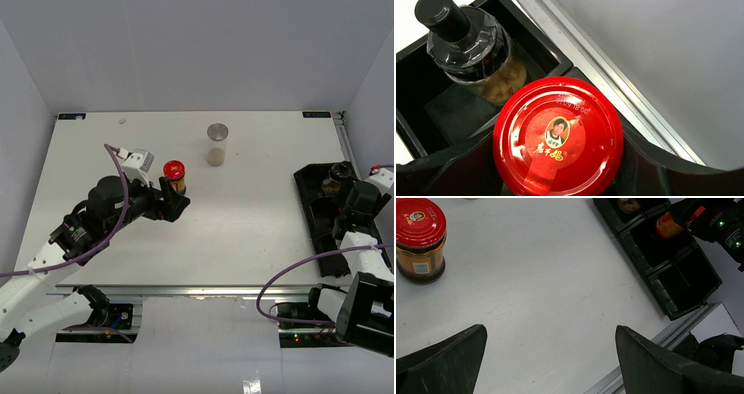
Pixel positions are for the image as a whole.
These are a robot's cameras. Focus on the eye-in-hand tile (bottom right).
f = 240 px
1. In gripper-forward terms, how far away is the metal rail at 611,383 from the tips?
about 94 millimeters
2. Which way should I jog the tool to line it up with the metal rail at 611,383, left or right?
right
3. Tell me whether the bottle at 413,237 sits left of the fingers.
yes
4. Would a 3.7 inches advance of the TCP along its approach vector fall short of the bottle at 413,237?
yes
